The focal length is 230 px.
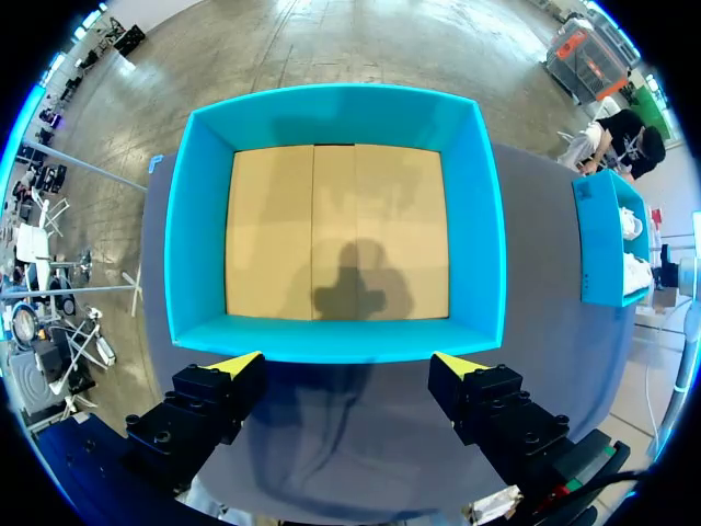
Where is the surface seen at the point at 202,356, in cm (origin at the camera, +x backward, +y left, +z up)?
(-34.1, 26.9, -16.2)

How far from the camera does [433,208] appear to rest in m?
0.339

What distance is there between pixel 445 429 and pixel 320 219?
450 millimetres

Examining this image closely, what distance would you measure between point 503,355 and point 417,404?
0.612 ft

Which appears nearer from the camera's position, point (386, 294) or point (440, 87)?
point (386, 294)

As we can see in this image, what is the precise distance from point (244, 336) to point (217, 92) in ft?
5.742

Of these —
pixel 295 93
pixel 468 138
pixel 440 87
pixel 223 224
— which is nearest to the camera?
pixel 295 93

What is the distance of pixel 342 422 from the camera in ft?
1.125

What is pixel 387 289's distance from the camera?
339mm

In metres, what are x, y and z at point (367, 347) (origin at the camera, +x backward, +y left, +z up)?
(-0.222, -0.019, -0.079)

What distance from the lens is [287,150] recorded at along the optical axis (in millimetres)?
337

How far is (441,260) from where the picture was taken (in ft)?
1.114

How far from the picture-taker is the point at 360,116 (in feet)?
0.868

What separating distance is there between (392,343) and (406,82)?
1.591 m

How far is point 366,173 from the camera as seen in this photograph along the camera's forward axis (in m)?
0.338

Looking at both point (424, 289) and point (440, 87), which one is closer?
point (424, 289)

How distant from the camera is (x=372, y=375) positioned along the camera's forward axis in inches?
13.50

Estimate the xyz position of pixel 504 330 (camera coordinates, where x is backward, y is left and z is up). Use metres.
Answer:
(-0.345, -0.286, -0.114)

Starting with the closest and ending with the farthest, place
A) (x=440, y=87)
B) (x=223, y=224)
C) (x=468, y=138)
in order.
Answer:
1. (x=468, y=138)
2. (x=223, y=224)
3. (x=440, y=87)

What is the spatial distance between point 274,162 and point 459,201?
29.2cm

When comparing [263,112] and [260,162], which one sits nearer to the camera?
[263,112]

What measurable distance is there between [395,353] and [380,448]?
11.84 inches

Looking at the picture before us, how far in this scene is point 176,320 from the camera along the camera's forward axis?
0.685ft
